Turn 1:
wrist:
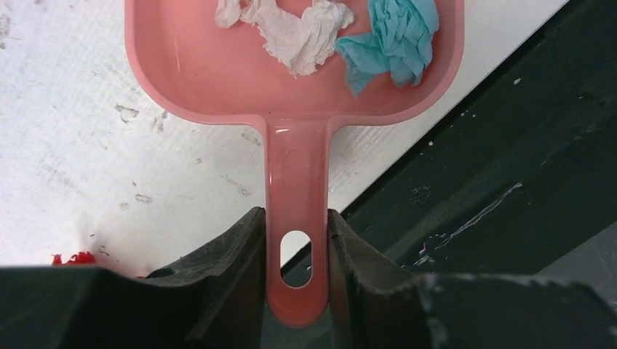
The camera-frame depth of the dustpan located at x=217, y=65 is 159 millimeters.
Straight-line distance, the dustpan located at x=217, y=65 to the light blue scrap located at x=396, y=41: 87 millimeters.
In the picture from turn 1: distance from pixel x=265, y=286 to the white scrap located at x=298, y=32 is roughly 119 millimeters
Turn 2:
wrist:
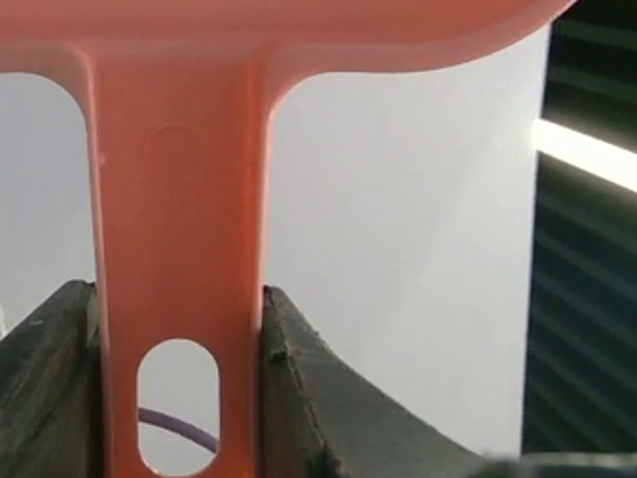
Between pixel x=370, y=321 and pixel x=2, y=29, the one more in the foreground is pixel x=2, y=29.
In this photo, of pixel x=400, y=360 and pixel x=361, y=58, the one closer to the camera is pixel x=361, y=58.
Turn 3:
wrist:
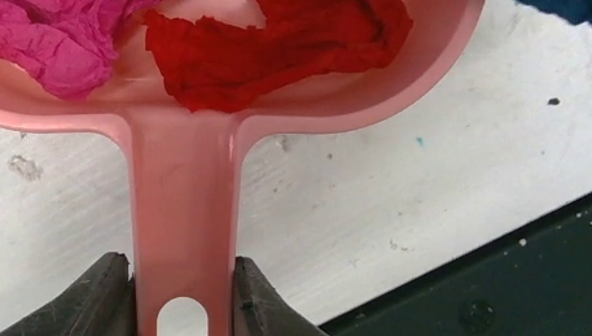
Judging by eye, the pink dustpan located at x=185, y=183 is 126 millimeters from the camera.
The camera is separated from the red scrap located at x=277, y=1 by 139 millimeters.
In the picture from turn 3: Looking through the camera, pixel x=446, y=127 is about 222 millimeters away.
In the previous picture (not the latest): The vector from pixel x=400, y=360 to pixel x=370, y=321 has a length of 75 millimeters.
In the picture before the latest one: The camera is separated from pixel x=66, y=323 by 113 millimeters.
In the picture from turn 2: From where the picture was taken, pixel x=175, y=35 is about 119 millimeters away.
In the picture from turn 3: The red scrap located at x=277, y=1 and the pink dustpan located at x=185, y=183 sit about 49 millimeters from each other.
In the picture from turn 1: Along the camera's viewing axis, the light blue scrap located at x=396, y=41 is 128 millimeters out.
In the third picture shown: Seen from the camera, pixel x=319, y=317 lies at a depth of 226 millimeters.
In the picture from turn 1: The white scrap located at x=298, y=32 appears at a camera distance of 154 millimeters.
